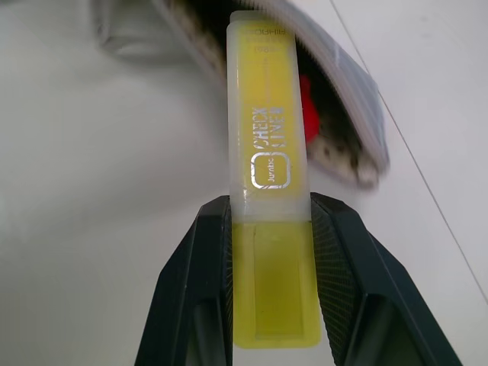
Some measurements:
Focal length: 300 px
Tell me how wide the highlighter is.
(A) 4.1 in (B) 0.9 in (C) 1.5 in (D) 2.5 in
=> (B) 0.9 in
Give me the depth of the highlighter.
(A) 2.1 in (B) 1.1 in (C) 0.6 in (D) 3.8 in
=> (D) 3.8 in
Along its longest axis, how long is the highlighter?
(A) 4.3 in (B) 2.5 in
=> (A) 4.3 in
